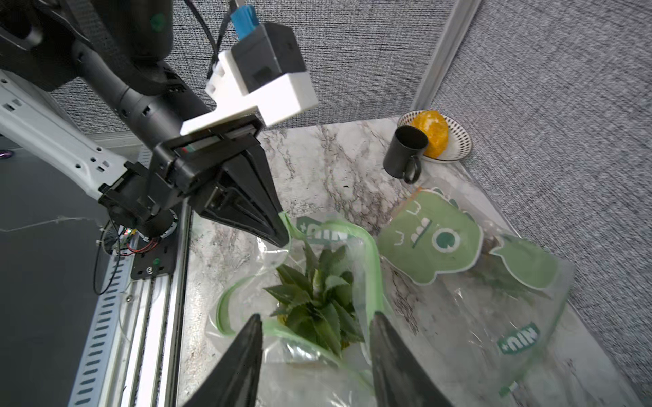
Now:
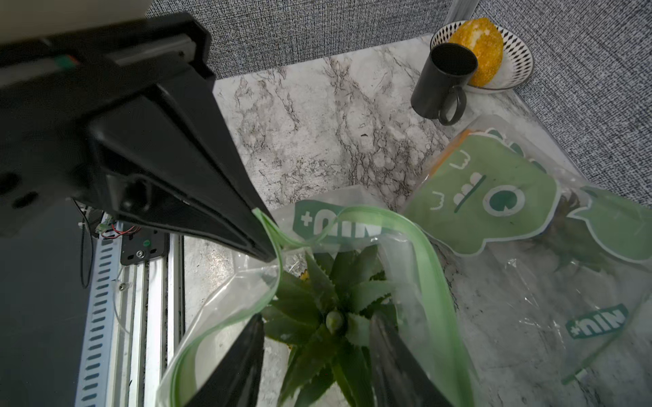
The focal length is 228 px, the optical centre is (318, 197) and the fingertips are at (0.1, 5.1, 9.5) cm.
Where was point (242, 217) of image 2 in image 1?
[273, 216]
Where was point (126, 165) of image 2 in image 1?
[230, 182]
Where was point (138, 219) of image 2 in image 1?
[213, 215]
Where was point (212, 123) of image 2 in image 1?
[263, 167]
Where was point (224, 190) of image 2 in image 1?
[267, 201]
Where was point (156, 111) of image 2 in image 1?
[245, 161]
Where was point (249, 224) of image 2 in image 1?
[277, 220]
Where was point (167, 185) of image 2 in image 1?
[244, 194]
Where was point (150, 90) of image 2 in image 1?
[243, 151]
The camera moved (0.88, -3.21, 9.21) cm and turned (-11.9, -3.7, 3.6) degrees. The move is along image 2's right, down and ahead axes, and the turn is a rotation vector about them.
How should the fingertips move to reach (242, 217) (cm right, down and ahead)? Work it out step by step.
Match in image 1: (273, 216)
Lens distortion: small
With the camera's turn undone = (273, 216) rotated by (11.9, 3.7, -3.6) degrees = (288, 171)
Shift in x = 288 - 242 = 46 px
Pixels from centre = 288 - 318 = -30 px
Depth = (focal length × move right - pixels from centre × move ahead) / shift = (228 × 0.88 - (-30) × 9.21) / 46 = (200.64 - (-276.3)) / 46 = 476.94 / 46 = 10.4 cm
Right of the camera = (x - centre x) × depth / focal length = (242 - 318) × 10.4 / 228 = -3.5 cm
Down from the camera = (y - centre y) × depth / focal length = (217 - 197) × 10.4 / 228 = 0.9 cm
Offset = (right, down, depth) - fingertips = (-3.5, 0.9, 10.4) - (0.1, 5.1, 9.5) = (-3.6, -4.2, 0.9) cm
Would closing now pinch that exact spot? no
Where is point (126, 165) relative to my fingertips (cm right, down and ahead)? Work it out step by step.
Match in image 1: (230, 182)
Lens distortion: small
With the camera's turn undone = (230, 182) rotated by (11.9, 3.7, -3.6) degrees = (242, 139)
Shift in x = 242 - 126 = 116 px
Pixels from centre = 242 - 318 = -76 px
Depth = (focal length × move right - pixels from centre × move ahead) / shift = (228 × 0.88 - (-76) × 9.21) / 116 = (200.64 - (-699.96)) / 116 = 900.6 / 116 = 7.8 cm
Right of the camera = (x - centre x) × depth / focal length = (126 - 318) × 7.8 / 228 = -6.6 cm
Down from the camera = (y - centre y) × depth / focal length = (165 - 197) × 7.8 / 228 = -1.1 cm
Offset = (right, down, depth) - fingertips = (-6.6, -1.1, 7.8) - (0.1, 5.1, 9.5) = (-6.7, -6.2, -1.7) cm
Would closing now pinch that exact spot? no
